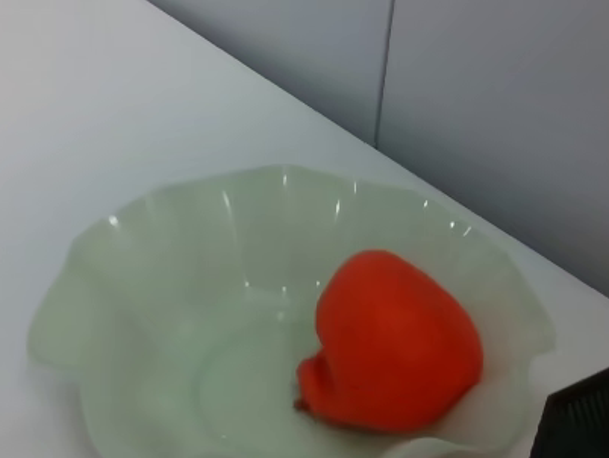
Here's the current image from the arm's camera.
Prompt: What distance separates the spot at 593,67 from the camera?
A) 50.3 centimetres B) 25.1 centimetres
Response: A

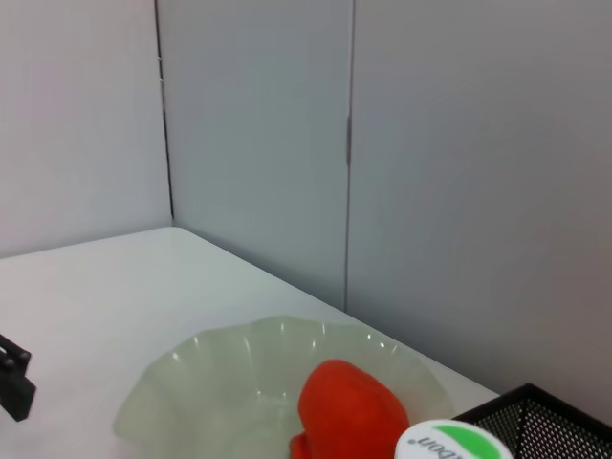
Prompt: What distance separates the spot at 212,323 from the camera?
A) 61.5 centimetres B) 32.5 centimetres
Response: A

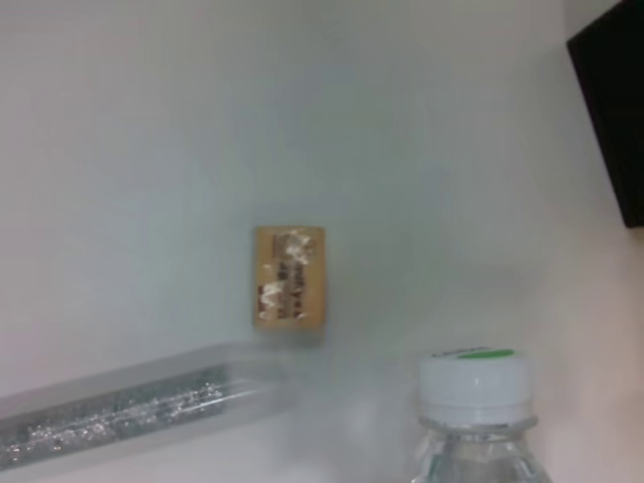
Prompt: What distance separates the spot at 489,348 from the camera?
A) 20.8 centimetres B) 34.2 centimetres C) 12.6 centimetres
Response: A

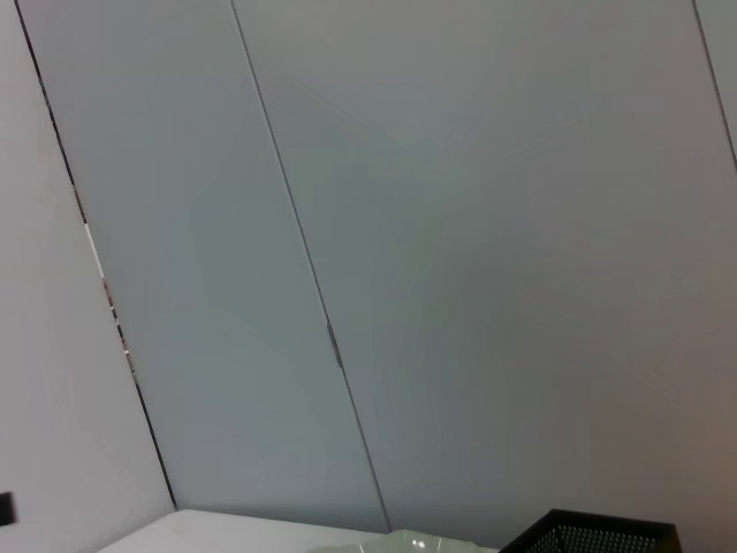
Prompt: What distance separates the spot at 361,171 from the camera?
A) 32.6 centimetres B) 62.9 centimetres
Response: B

